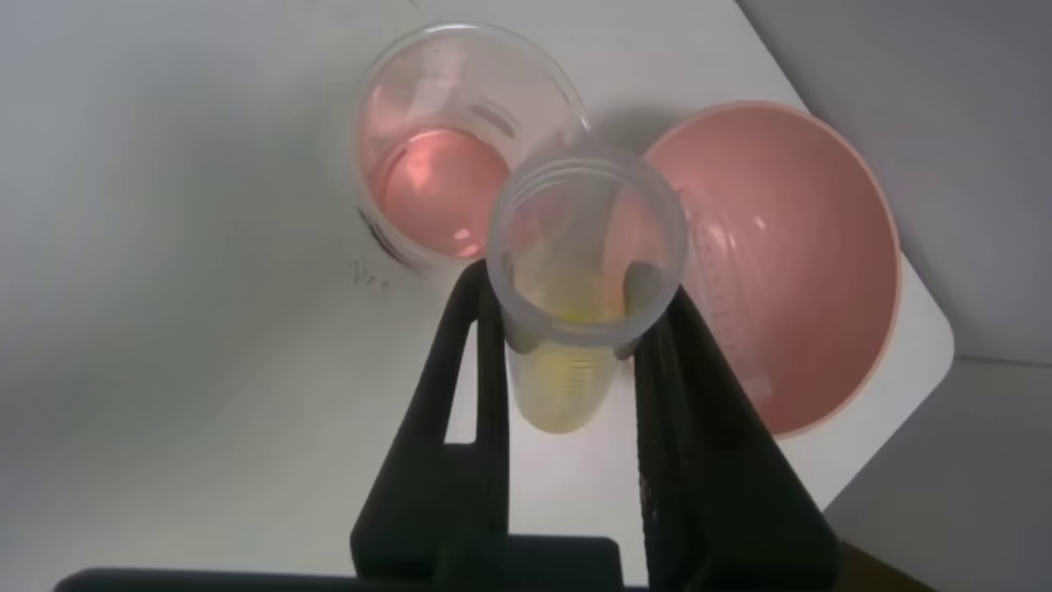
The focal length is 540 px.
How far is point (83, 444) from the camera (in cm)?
23.8
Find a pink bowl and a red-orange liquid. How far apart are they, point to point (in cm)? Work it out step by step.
Pink bowl: at (758, 163), depth ≈ 26.9 cm
Red-orange liquid: at (439, 175), depth ≈ 27.4 cm
Difference in the image plane ≈ 16.2 cm
Depth difference = 27.4 - 26.9 = 0.5 cm
Straight-line distance = sqrt(difference in the image plane^2 + depth difference^2) = sqrt(16.2^2 + 0.5^2) = 16.2 cm
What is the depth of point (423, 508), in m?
0.07
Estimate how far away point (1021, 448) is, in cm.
38.2
